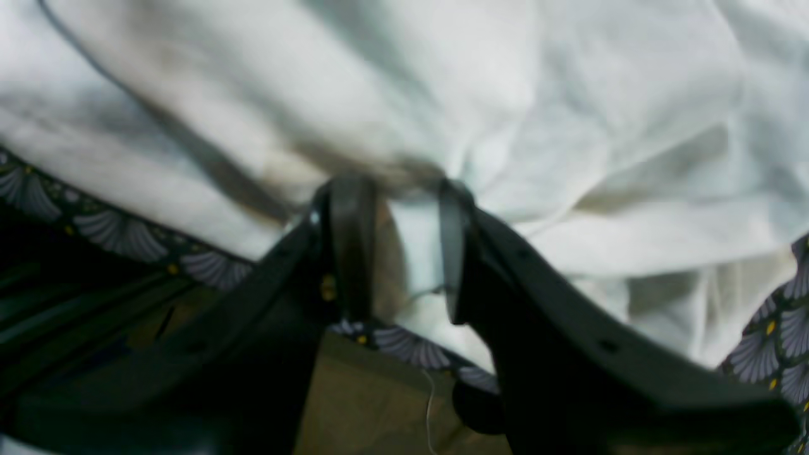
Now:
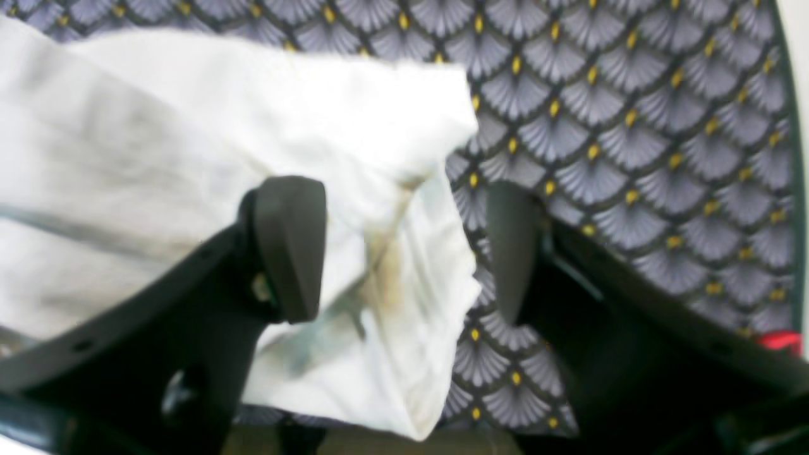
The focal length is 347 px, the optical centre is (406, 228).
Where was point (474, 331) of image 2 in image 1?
hidden
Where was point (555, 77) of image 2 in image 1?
out of view
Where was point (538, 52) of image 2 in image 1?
out of view
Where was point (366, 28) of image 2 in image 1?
out of view
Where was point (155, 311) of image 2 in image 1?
on the gripper
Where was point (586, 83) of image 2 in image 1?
out of view
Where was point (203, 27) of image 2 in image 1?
out of view
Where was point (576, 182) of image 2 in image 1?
out of view
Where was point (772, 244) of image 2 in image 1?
out of view
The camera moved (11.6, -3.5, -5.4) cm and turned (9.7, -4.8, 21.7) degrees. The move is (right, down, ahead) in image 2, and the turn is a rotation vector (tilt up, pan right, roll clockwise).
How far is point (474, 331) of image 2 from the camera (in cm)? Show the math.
Same point in image 1: hidden, so can't triangulate
Estimated depth ≈ 17.8 cm
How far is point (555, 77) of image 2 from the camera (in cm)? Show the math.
Same point in image 1: out of view, so can't triangulate
Estimated depth ≈ 17.3 cm
